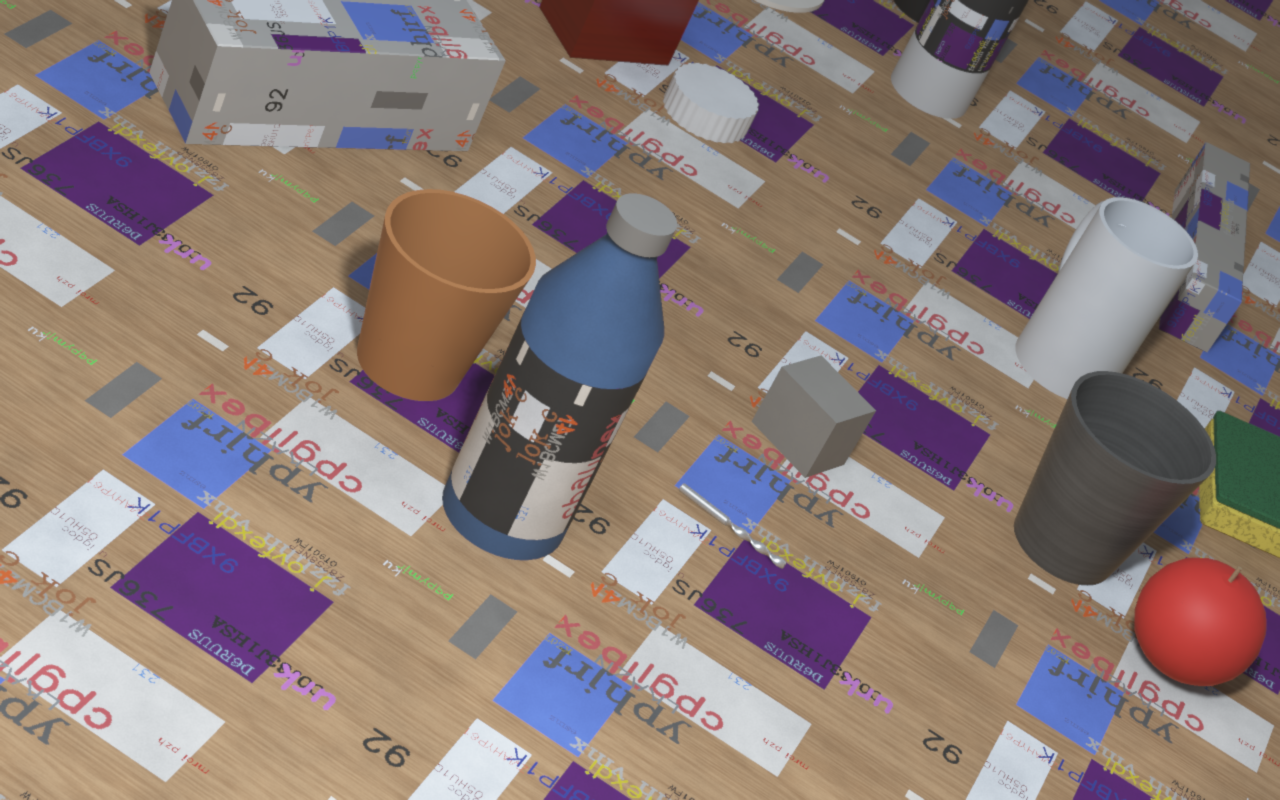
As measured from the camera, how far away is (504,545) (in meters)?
1.203

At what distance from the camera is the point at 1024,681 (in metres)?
1.291

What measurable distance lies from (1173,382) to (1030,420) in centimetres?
14.7

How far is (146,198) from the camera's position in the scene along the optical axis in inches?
51.77

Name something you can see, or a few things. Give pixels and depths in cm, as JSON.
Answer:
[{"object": "mug", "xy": [1105, 293], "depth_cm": 146.9}]

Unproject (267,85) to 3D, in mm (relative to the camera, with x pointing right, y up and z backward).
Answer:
(-208, 175, -1360)

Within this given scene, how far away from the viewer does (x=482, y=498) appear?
1.192 m

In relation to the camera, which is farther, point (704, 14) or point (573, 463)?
point (704, 14)

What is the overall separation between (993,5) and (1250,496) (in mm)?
408

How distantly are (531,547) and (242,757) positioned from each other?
8.36 inches

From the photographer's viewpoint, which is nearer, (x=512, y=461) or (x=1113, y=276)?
(x=512, y=461)

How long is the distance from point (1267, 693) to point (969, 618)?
18.7 centimetres

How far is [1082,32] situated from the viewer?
1.925m

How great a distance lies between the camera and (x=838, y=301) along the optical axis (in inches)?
59.01

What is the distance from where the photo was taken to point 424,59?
1.398 m

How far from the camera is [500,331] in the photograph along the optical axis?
1.346 m

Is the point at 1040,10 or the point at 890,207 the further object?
the point at 1040,10

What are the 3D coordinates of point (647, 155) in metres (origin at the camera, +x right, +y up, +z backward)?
(0.005, 0.155, -1.541)
